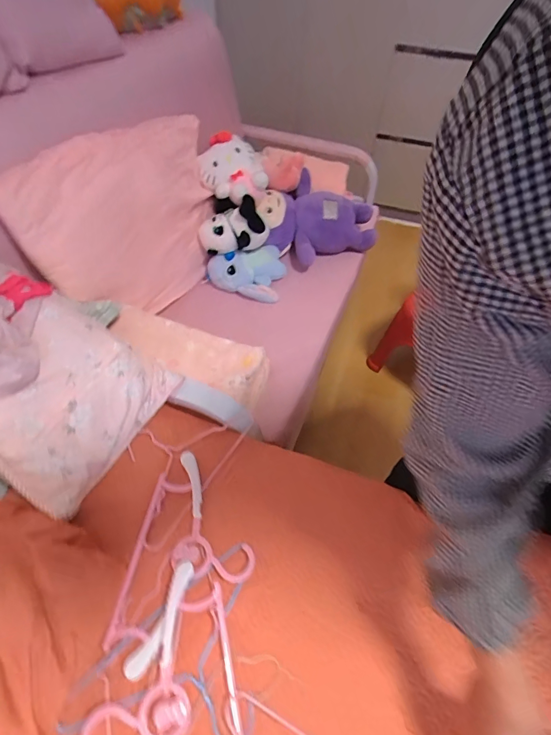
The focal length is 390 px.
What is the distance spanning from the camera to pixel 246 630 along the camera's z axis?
511mm

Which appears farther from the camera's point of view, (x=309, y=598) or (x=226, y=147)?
(x=226, y=147)

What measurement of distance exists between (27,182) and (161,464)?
606 mm

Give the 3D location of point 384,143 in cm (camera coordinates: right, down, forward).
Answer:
(47.1, -96.3, 167.2)

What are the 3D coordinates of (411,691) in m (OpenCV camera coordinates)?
(0.169, 0.403, 0.484)

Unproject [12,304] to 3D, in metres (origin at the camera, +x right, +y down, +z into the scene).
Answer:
(-0.458, -0.109, 0.676)

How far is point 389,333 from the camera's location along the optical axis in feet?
4.341

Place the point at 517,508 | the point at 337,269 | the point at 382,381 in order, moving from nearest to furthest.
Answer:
the point at 517,508, the point at 337,269, the point at 382,381

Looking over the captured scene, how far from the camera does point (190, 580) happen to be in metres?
0.534

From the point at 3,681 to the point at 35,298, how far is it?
561 mm

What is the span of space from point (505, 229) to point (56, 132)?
1.138m

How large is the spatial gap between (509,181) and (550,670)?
62.9cm

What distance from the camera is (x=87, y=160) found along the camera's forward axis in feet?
2.804

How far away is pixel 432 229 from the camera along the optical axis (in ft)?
0.700

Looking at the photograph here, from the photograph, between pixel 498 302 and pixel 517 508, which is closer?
pixel 498 302

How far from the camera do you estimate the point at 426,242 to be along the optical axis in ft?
0.728

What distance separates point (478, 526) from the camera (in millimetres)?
341

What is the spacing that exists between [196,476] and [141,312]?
0.527 metres

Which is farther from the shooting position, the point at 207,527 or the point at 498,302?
the point at 207,527

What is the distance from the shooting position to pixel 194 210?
3.865 feet

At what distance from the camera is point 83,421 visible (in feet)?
2.136

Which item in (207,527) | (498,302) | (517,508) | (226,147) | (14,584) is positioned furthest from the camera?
(226,147)

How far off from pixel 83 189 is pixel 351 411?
0.989 meters
